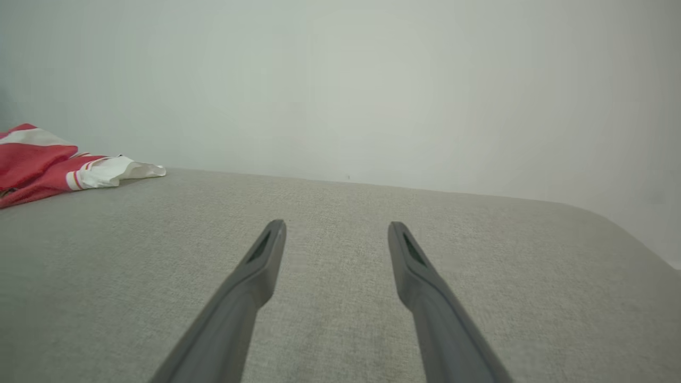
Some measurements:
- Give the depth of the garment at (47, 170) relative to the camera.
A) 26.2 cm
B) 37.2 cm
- B) 37.2 cm
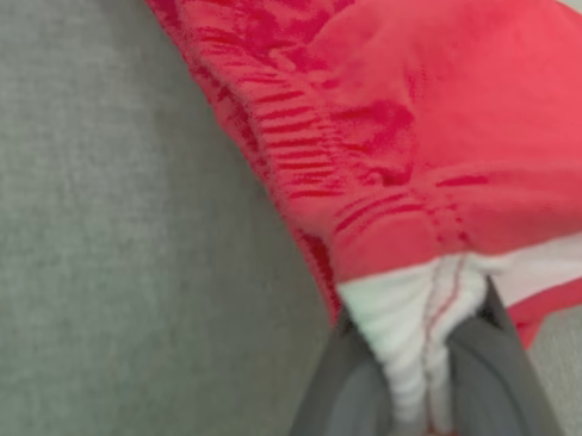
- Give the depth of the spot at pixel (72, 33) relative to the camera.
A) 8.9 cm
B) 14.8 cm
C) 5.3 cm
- B) 14.8 cm
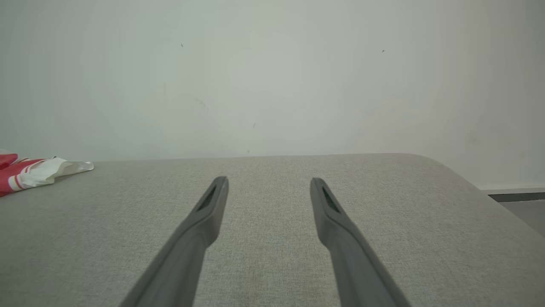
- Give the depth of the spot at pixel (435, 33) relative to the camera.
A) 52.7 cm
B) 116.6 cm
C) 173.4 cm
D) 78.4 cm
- A) 52.7 cm
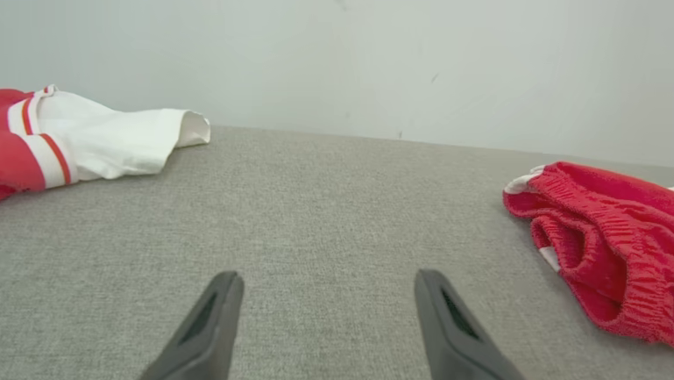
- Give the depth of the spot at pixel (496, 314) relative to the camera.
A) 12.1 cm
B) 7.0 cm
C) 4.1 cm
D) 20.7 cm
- D) 20.7 cm
